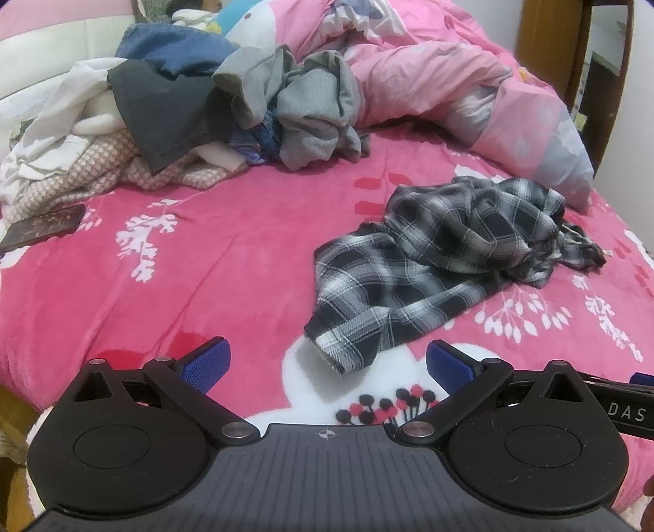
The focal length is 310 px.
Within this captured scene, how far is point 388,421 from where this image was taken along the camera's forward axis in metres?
0.182

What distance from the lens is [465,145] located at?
65.5cm

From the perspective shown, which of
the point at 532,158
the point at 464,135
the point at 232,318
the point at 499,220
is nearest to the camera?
the point at 232,318

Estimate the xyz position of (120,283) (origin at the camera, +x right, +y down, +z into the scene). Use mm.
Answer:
(-194, 13, 239)

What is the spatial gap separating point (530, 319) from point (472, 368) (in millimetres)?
235

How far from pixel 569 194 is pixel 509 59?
1.847 ft

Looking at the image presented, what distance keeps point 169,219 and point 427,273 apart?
0.300 m

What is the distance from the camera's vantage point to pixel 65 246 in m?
0.263

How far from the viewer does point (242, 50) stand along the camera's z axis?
37.2cm

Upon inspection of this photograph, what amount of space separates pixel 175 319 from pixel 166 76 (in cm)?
35.9

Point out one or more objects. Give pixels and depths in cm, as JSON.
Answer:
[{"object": "shirt", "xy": [441, 262], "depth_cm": 30.3}]

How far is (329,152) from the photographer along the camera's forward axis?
45.4 centimetres

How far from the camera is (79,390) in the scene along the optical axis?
6.3cm

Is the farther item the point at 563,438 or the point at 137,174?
the point at 137,174

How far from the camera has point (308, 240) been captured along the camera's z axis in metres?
0.330

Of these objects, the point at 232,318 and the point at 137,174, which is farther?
the point at 137,174

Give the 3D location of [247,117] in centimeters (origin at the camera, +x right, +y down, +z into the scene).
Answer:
(-11.5, -21.7, 39.1)

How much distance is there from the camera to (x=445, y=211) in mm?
291
